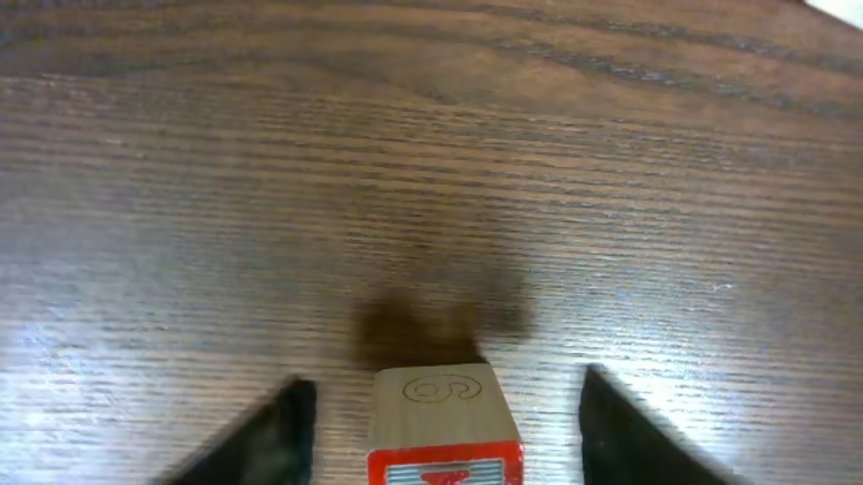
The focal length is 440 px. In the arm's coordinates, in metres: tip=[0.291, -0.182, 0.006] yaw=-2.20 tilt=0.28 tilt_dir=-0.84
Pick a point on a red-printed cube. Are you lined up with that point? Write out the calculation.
Red-printed cube: at (444, 418)
Going straight down, the gripper lands at: (427, 398)
Error right in the image ≈ 0.003 m
Error up in the image ≈ -0.001 m
Image right, in the arm's axes = (cos(yaw), sin(yaw)) = (cos(-2.20), sin(-2.20)) = (-0.589, -0.808)
Image up, in the arm's axes = (-sin(yaw), cos(yaw)) = (0.808, -0.589)
Move = error right × image right + error up × image up = 0.003 × (-0.589, -0.808) + (-0.001) × (0.808, -0.589) = (-0.003, -0.002) m
New position = tip + move = (0.291, -0.182) + (-0.003, -0.002) = (0.288, -0.184) m
Distance to move = √((-0.003)² + (-0.002)²) = 0.004 m
Lined up (within 0.02 m)? 0.004 < 0.02, so yes
